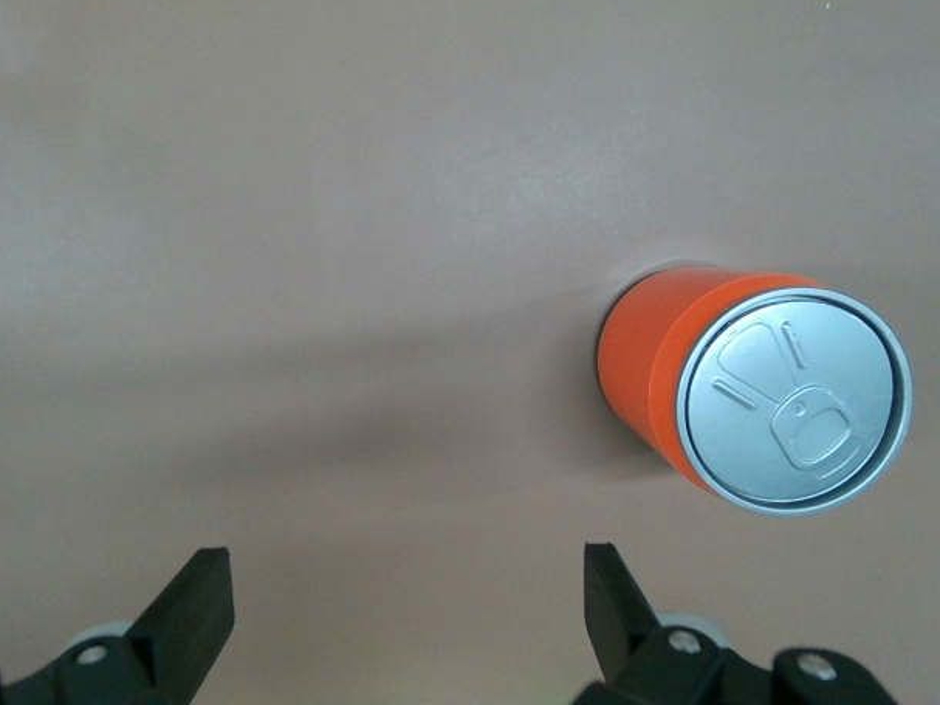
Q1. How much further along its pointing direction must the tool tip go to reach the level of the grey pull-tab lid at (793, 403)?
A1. about 25.3 cm

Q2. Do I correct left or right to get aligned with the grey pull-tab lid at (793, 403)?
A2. right

